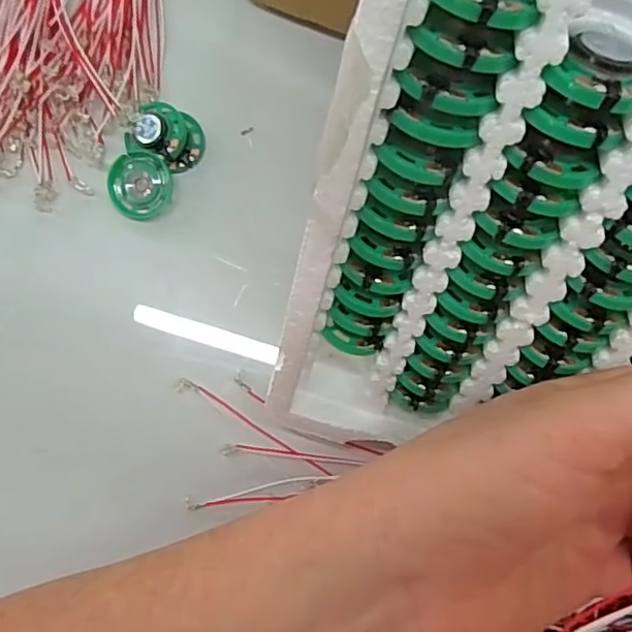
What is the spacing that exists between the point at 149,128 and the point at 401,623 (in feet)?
0.700

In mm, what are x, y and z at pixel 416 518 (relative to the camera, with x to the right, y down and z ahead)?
(26, 53, 160)

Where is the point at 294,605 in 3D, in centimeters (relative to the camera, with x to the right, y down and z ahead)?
(-0.6, 7.8, 16.6)

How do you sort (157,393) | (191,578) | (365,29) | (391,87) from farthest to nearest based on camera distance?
1. (157,393)
2. (191,578)
3. (391,87)
4. (365,29)

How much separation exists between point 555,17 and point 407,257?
7.7 cm

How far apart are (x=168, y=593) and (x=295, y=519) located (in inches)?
1.69

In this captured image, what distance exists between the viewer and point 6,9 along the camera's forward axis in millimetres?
271

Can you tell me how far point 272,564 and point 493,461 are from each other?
0.066 m

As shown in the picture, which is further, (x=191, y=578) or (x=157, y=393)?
(x=157, y=393)

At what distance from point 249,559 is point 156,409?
0.355 feet

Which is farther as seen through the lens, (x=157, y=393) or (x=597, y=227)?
(x=157, y=393)

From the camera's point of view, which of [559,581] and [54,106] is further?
[54,106]

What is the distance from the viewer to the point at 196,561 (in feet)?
0.588

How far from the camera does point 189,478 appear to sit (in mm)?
257

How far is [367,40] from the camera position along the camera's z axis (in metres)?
0.135

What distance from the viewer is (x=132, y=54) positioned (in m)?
0.276

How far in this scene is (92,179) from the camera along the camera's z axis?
0.894 feet

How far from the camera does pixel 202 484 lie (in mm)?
255

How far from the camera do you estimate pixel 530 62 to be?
0.141 m

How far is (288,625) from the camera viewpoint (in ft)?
0.544

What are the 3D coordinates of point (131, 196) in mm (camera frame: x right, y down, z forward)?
(-81, -52, 269)

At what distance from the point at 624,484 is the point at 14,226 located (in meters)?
0.260

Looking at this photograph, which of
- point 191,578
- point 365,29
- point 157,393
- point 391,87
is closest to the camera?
point 365,29
